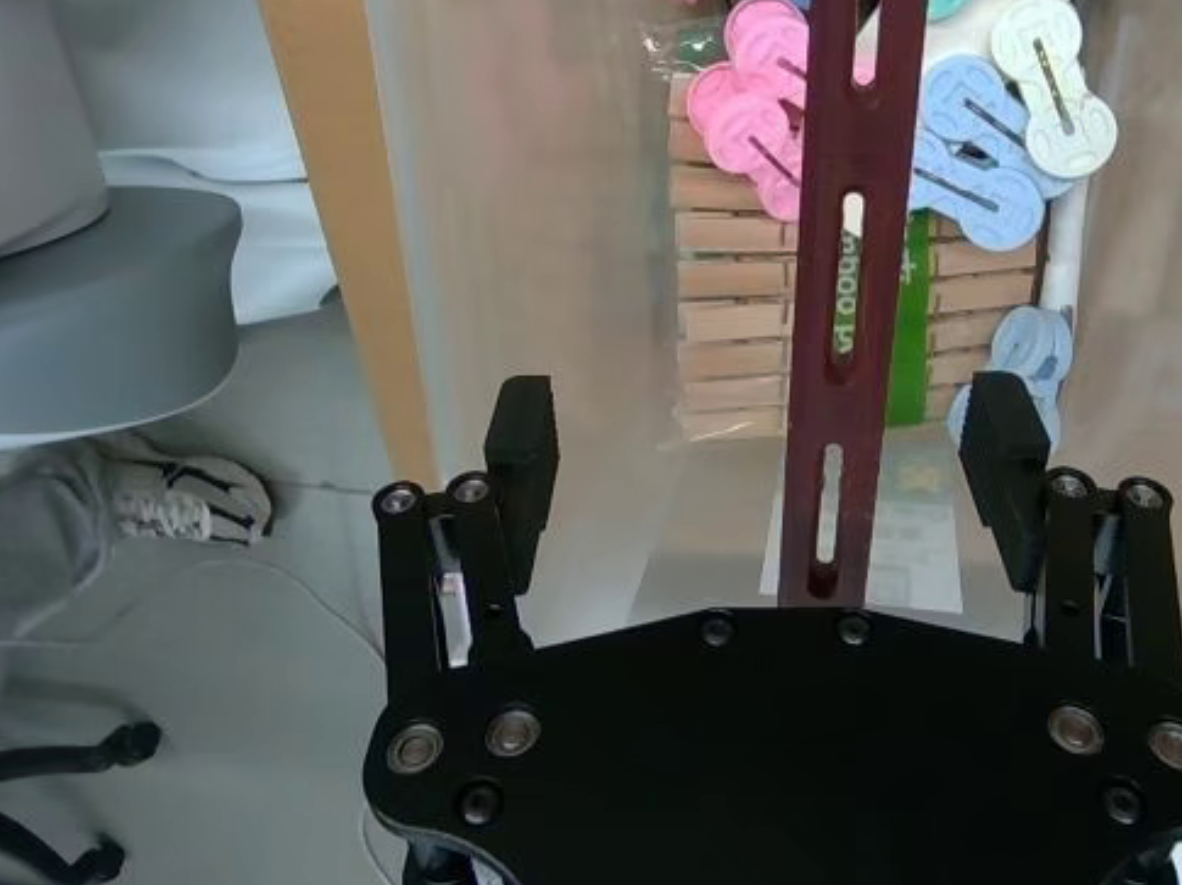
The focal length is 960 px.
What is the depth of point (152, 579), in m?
1.316
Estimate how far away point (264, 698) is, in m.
1.372
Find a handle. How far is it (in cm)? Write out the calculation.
Location: (851, 159)
Endpoints: (802, 159), (909, 165)
Size in the image = sqrt((909 - 802)**2 + (165 - 159)**2) = 107 px
Physical size ~ 1.7 cm
Depth = focal length * physical size / size in the image = 960 * 1.7 / 107 = 15.3 cm
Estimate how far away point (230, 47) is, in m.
0.505
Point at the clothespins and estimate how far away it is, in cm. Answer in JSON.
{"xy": [761, 96], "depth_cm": 26.0}
